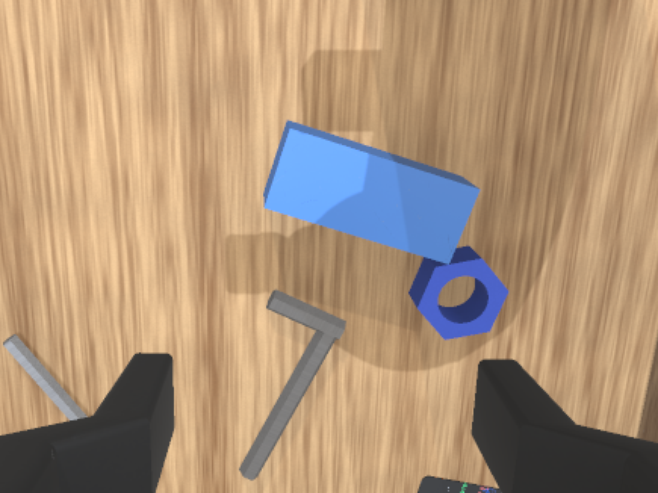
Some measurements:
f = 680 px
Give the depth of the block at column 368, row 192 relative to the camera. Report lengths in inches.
9.8 inches

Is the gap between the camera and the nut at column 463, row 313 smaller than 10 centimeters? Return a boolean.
False

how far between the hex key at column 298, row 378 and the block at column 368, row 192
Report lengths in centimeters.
8.9 centimeters

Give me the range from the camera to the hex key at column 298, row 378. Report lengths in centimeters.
28.8 centimeters

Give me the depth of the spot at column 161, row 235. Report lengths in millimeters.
271 millimeters

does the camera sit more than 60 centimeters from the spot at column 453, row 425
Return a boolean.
False

